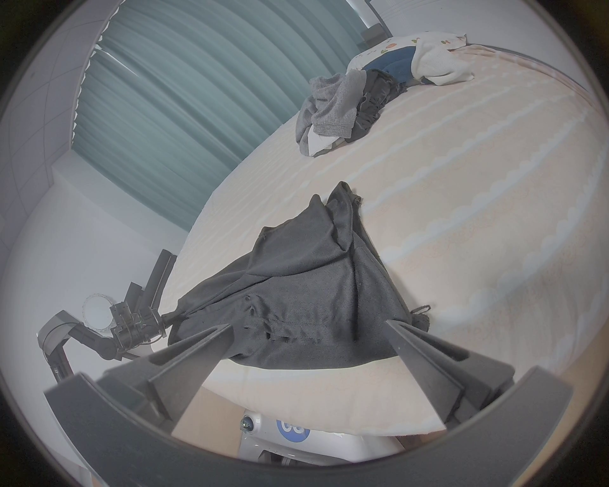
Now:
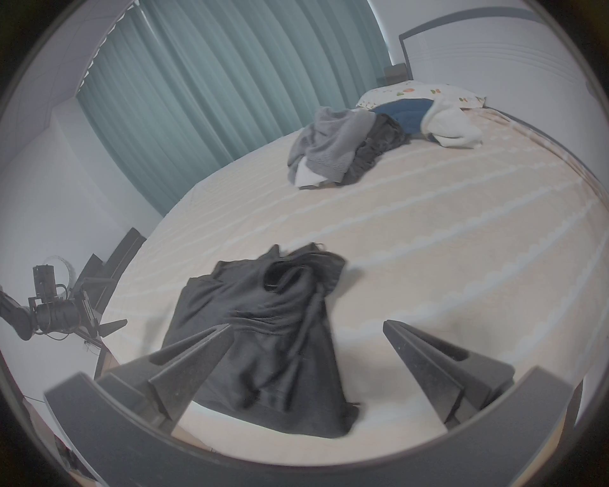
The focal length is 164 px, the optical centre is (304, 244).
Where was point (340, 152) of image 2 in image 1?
[343, 109]
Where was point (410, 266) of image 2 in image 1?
[435, 182]
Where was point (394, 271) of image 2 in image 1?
[422, 190]
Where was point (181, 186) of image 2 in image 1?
[199, 199]
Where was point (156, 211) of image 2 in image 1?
[180, 228]
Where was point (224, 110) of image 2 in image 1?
[220, 116]
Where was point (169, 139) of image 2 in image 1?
[176, 158]
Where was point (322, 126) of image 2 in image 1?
[320, 93]
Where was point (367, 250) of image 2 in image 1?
[392, 181]
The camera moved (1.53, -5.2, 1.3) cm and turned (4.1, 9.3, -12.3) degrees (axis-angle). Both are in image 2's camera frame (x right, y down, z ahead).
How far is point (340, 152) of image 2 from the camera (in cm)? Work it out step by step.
Match in image 1: (343, 109)
Lens distortion: too large to triangulate
Depth by eye ≈ 28.1 cm
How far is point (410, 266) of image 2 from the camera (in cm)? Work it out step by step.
Match in image 1: (435, 182)
Lens distortion: too large to triangulate
Depth by eye ≈ 16.1 cm
